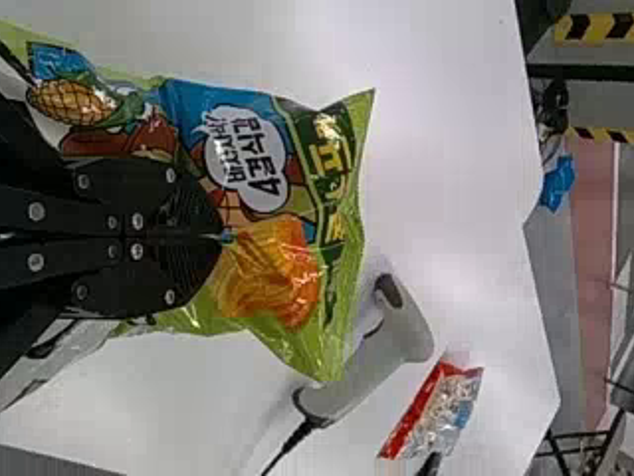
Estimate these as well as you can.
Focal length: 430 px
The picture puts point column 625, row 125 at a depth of 2135 millimeters.
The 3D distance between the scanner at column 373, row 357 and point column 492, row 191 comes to 298 millimeters.
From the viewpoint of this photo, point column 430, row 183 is 468 millimeters away.
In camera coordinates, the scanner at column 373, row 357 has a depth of 418 millimeters.
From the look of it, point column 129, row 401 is 311 millimeters from the camera.
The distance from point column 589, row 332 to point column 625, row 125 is 3035 millimeters.
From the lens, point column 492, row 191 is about 566 millimeters away.
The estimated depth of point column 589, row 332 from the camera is 4356 millimeters.
